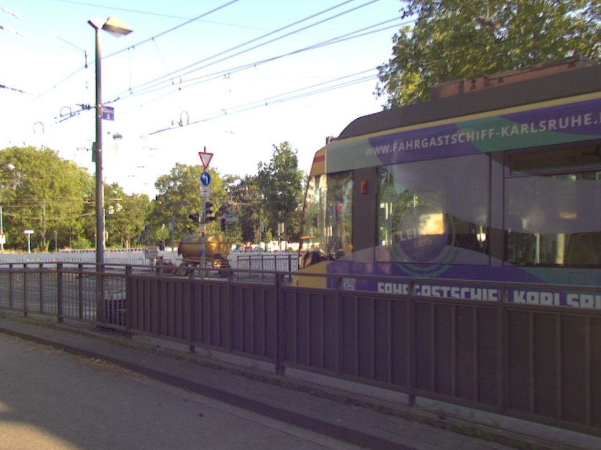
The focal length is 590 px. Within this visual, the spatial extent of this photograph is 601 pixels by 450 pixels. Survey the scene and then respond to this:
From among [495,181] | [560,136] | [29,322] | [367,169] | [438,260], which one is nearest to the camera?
[560,136]

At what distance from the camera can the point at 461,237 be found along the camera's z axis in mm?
7174

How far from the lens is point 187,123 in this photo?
18725 millimetres

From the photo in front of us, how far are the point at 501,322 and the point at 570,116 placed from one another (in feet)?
10.5

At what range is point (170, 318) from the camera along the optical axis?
6.70m

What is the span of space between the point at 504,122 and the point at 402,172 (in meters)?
1.36

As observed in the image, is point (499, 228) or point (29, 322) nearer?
point (499, 228)

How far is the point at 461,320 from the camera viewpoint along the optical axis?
420cm

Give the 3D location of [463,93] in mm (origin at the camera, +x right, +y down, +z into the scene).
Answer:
(1935, -1538, 7419)

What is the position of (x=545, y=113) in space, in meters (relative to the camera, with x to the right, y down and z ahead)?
(2.55, -1.13, 6.54)

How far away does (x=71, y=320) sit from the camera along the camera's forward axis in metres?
8.92

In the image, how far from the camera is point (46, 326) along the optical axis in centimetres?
881

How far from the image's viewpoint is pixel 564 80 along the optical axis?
664cm

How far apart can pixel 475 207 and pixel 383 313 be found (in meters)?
2.82

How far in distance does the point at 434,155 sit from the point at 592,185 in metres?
1.80

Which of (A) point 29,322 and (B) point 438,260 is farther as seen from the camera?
(A) point 29,322

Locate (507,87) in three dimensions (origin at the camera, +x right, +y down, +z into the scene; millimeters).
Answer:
(2327, -1522, 7067)

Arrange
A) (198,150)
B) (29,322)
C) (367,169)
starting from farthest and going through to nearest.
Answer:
1. (198,150)
2. (29,322)
3. (367,169)

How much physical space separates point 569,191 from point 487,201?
2.85 ft

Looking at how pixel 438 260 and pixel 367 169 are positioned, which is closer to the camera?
pixel 438 260

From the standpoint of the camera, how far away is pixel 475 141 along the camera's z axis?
7035mm

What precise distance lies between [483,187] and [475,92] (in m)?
1.22

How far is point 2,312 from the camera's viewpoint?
36.1 ft
